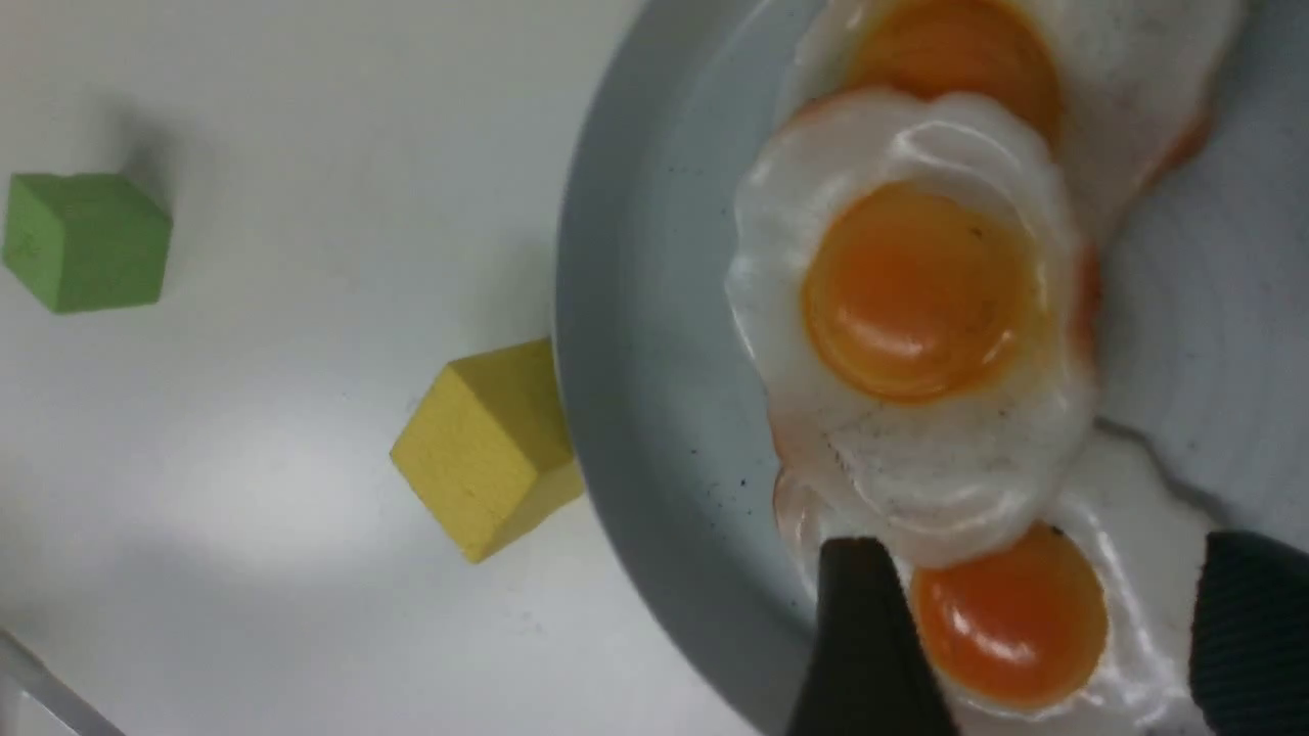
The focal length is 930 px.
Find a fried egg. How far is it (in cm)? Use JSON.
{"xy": [911, 274], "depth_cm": 17.1}
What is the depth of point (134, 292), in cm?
33.8
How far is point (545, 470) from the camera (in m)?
0.22
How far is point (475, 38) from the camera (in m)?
0.25
